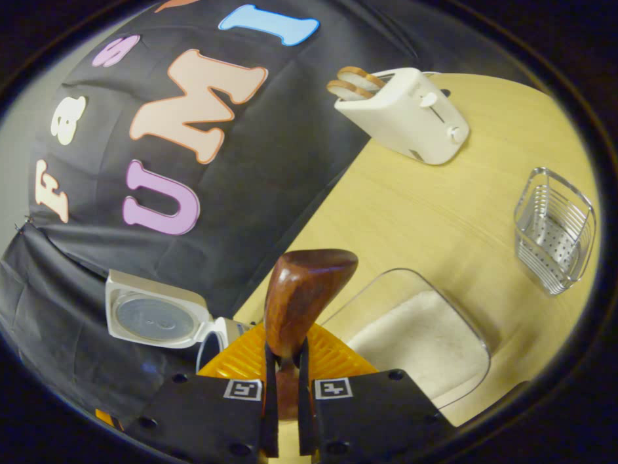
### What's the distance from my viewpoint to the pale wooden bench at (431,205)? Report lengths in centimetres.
31.0 cm.

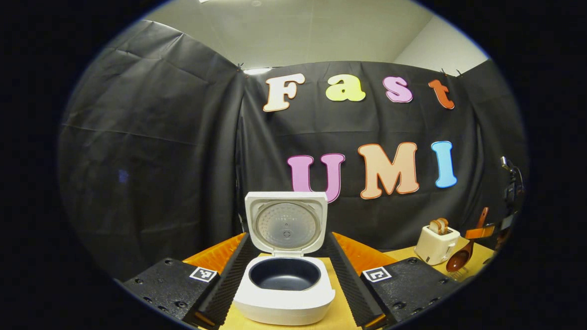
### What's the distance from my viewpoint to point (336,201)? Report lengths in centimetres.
76.7 cm.

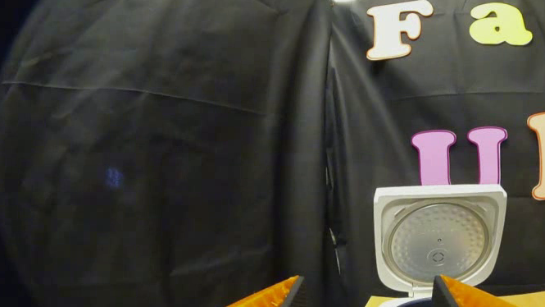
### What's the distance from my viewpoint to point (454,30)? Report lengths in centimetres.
70.6 cm.

